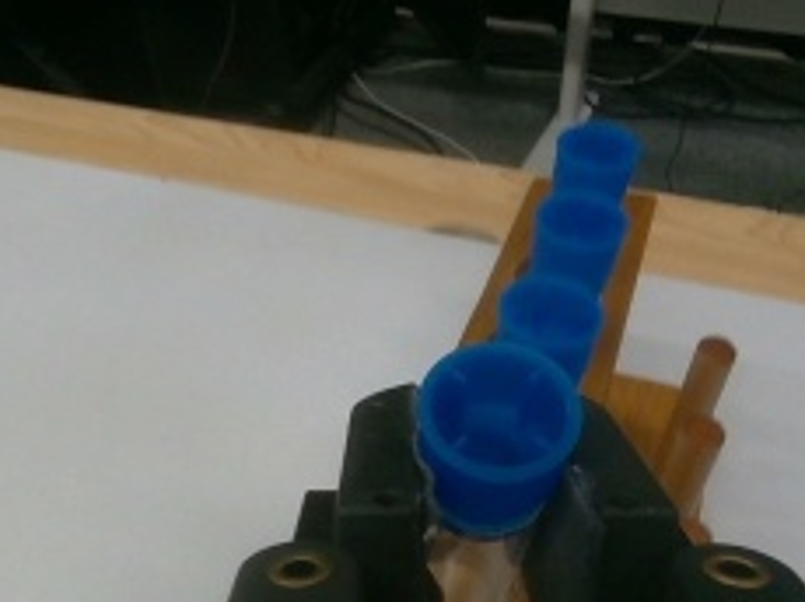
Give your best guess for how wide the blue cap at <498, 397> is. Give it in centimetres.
1.7 cm

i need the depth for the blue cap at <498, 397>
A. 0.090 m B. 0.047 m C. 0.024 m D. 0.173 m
A

